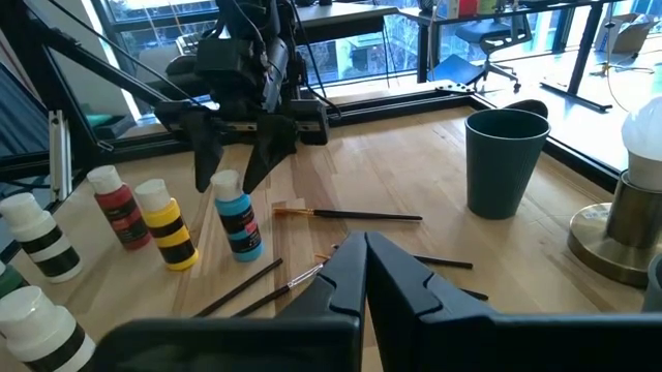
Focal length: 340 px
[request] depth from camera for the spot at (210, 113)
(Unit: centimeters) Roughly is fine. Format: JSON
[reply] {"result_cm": 36}
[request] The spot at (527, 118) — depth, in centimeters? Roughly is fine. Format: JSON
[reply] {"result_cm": 36}
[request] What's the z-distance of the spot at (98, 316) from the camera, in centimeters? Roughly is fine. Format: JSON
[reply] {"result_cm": 32}
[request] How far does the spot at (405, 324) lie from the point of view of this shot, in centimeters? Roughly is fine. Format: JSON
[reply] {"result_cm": 6}
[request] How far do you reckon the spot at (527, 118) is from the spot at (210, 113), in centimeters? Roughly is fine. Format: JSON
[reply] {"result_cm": 34}
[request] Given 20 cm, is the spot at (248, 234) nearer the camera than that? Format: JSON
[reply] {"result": false}
